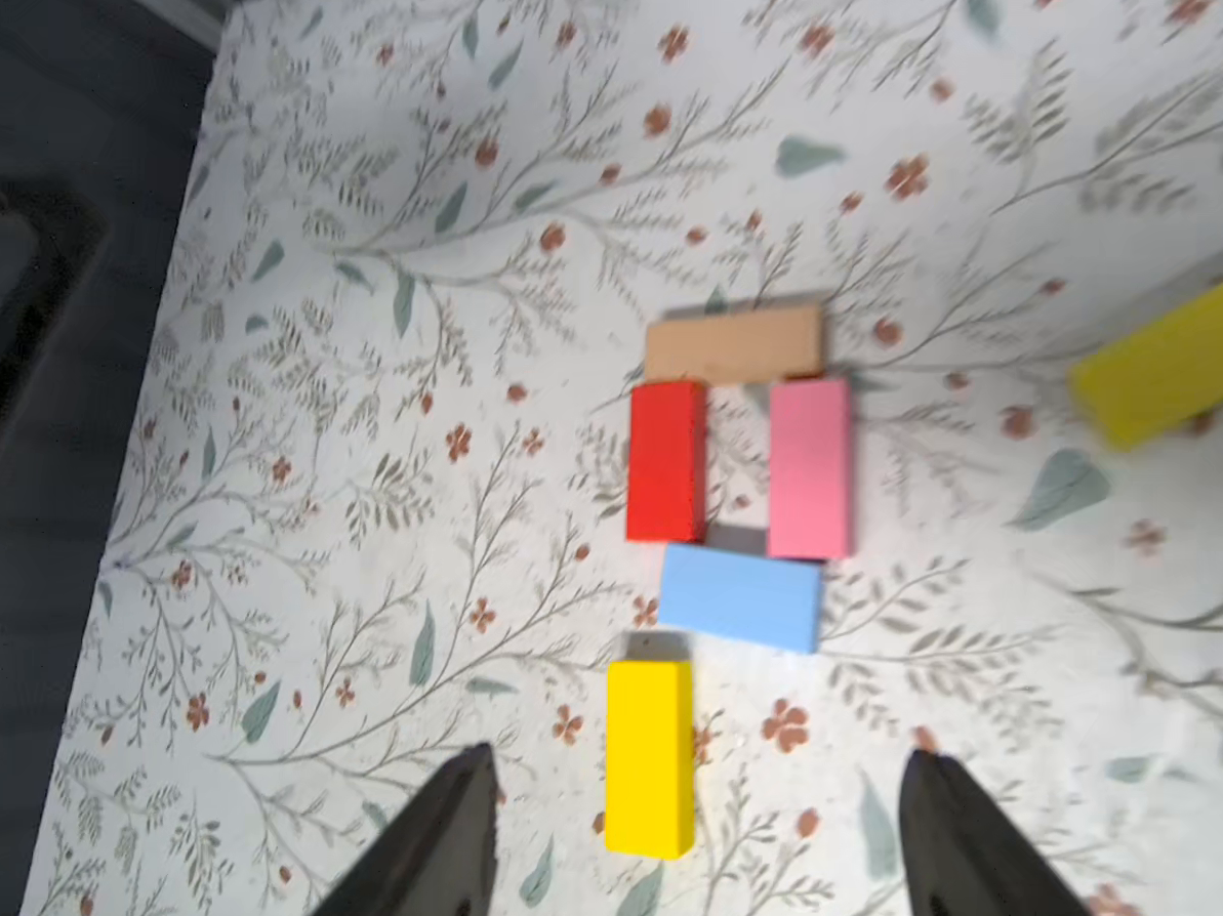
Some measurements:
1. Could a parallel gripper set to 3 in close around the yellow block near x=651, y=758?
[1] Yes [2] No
1
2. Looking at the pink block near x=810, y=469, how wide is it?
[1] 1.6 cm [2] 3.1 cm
2
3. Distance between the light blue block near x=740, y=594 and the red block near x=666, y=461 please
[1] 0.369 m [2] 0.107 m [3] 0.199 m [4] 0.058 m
4
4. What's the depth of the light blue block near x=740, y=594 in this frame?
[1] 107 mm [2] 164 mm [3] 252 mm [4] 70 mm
3
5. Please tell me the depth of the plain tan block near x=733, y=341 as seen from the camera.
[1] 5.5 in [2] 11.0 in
2
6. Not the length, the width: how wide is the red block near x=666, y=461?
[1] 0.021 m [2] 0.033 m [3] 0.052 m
2
